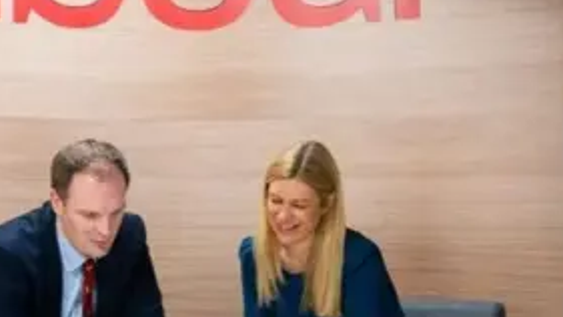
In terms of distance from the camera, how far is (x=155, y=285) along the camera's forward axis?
2930mm

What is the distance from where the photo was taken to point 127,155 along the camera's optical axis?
391cm

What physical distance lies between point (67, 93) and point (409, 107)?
1103 mm

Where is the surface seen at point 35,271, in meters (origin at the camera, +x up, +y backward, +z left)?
(-0.26, -2.62, 0.56)

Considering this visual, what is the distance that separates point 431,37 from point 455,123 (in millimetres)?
283

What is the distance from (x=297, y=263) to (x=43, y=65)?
3.94ft

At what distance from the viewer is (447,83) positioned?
3.75 metres

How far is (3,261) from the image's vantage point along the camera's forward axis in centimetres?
258

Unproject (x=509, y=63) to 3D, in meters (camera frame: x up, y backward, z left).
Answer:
(0.29, -3.68, -0.69)

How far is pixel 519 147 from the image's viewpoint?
3.67 meters

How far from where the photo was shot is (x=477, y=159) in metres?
3.71

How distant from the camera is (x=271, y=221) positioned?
9.96 ft

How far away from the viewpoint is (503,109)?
12.1ft

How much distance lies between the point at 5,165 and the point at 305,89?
1.02 meters

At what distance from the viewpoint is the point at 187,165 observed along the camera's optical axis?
12.9 ft

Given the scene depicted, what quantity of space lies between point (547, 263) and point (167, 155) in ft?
4.14

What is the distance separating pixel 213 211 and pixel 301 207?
0.99 meters

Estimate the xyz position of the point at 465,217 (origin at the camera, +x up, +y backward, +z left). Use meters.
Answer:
(-0.19, -3.73, -0.57)
